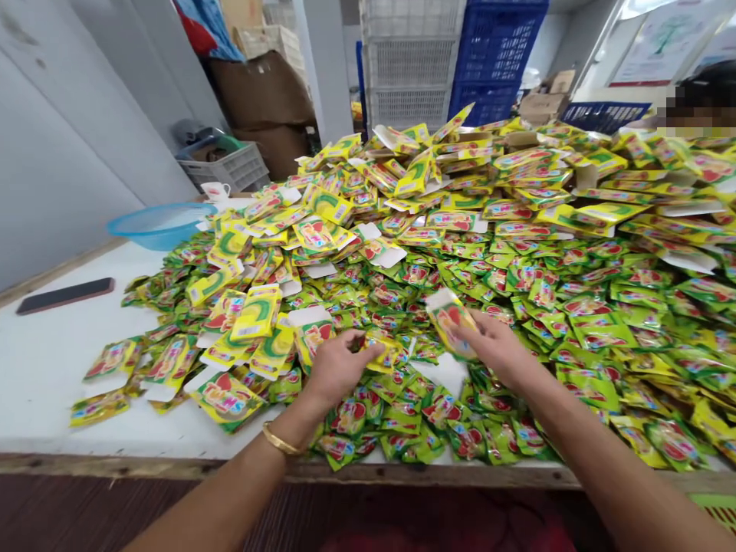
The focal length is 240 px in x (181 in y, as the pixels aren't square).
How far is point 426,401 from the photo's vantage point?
33.6 cm

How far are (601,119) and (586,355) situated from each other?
3.117 meters

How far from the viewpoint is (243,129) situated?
6.462 ft

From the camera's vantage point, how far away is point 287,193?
46.9 centimetres

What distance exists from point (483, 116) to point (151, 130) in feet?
8.211

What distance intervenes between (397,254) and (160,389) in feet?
1.520

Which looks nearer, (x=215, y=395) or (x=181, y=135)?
(x=215, y=395)

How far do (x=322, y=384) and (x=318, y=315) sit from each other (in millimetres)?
135

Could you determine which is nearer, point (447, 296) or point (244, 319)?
point (447, 296)

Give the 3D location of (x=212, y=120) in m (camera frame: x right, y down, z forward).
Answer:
(-1.046, -1.400, 1.705)

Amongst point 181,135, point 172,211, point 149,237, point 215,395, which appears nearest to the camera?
point 215,395

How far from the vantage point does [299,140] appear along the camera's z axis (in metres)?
2.132

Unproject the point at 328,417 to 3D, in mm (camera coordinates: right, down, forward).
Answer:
(-53, 258, 335)

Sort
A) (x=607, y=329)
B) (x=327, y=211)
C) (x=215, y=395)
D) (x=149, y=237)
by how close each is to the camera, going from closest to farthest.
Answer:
(x=607, y=329) → (x=215, y=395) → (x=327, y=211) → (x=149, y=237)

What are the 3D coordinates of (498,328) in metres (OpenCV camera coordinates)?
(0.154, 0.082, 0.274)

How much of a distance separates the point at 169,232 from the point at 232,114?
79.43 inches

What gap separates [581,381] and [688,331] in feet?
0.706

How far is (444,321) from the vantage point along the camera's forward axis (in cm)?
32.4

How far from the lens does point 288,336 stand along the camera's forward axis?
37.1 centimetres

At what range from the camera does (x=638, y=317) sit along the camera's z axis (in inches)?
11.91

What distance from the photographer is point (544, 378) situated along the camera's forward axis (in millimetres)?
217

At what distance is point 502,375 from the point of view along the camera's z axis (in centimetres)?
24.2

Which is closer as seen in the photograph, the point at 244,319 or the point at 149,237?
the point at 244,319
